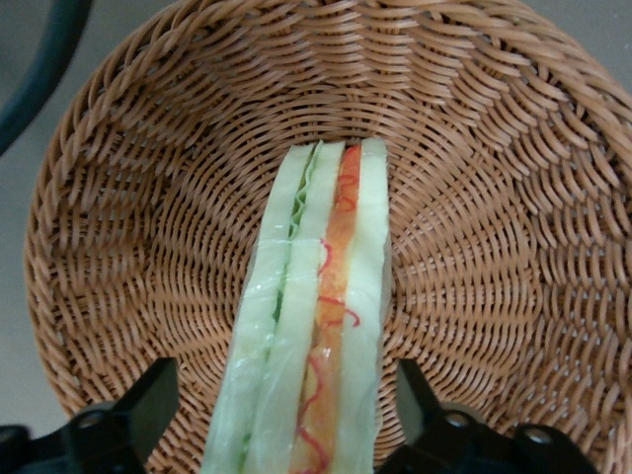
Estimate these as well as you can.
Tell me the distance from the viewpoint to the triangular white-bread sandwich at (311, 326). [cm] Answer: That's 12.6 cm.
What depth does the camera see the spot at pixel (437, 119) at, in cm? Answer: Its depth is about 18.7 cm.
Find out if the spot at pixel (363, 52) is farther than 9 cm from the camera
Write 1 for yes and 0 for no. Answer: 1
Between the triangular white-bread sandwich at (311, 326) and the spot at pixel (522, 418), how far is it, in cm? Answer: About 14.4 cm.
